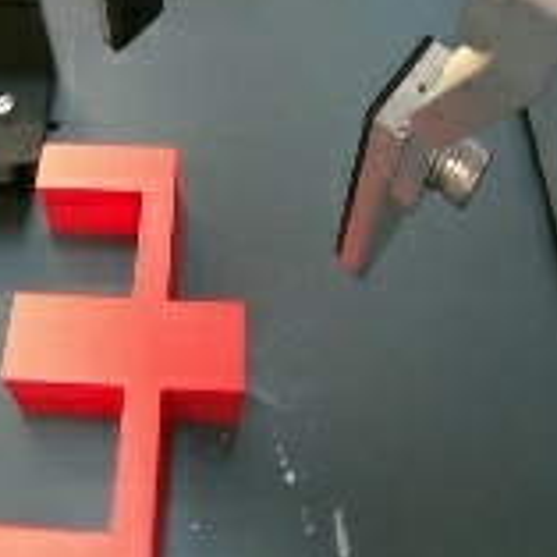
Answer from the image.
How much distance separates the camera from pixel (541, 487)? Maybe 25.7 cm.
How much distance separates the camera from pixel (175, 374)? Maybe 22.5 cm.
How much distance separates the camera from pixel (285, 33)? Maybe 34.6 cm.
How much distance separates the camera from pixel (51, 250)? Maybe 27.4 cm.
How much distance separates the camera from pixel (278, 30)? Maybe 34.7 cm.
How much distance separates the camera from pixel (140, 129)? Maybe 30.8 cm.
